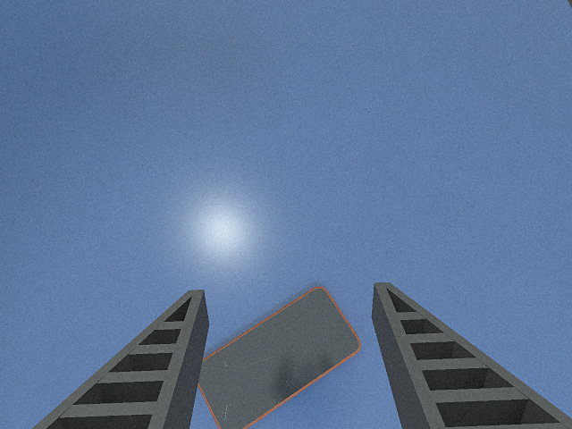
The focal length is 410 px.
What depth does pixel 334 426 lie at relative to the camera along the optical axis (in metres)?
0.36

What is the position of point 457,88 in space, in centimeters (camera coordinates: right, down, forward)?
(20.2, -14.8, 47.9)

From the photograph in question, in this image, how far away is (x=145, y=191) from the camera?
1.486ft

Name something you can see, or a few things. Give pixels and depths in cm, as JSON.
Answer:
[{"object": "phone", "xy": [276, 359], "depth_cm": 37.5}]

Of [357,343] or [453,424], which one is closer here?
[453,424]

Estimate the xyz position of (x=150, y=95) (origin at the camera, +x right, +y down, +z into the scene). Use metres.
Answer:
(-0.166, -0.147, 0.499)

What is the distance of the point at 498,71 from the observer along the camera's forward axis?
0.48 metres

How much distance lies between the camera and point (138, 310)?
40.6cm

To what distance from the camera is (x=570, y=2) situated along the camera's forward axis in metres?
1.14

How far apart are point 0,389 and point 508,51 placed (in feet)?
2.17

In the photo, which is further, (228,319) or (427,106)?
(427,106)

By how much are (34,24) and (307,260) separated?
0.49 meters

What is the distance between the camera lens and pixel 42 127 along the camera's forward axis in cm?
49.1

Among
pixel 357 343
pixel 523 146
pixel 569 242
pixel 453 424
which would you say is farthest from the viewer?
pixel 523 146

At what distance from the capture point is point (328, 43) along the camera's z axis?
1.683 ft

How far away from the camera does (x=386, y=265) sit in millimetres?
409

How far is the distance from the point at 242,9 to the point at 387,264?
1.261 feet

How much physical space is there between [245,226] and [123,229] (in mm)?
132
